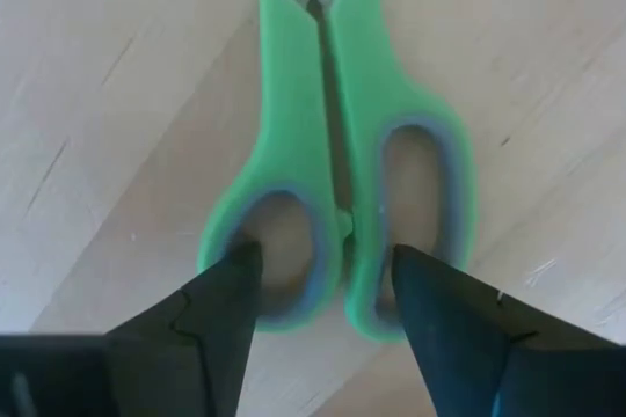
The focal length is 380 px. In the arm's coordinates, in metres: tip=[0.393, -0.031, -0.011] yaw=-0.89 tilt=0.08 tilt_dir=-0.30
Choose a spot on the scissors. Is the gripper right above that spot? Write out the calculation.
Scissors: pixel (362, 174)
Where the gripper would land: (321, 273)
Offset right in the image: about 0.010 m
Offset up in the image: about 0.030 m
Image right, in the arm's axes = (cos(yaw), sin(yaw)) = (cos(-0.89), sin(-0.89)) = (0.629, -0.777)
Image up, in the arm's axes = (-sin(yaw), cos(yaw)) = (0.777, 0.629)
Move = offset right * image right + offset up * image up = 0.010 * (0.629, -0.777) + 0.030 * (0.777, 0.629) = (0.030, 0.011) m
New position = tip + move = (0.393, -0.031) + (0.030, 0.011) = (0.423, -0.020) m
Distance to move = sqrt(0.030^2 + 0.011^2) = 0.032 m
Lined up (within 0.02 m)? 0.032 >= 0.02, so no
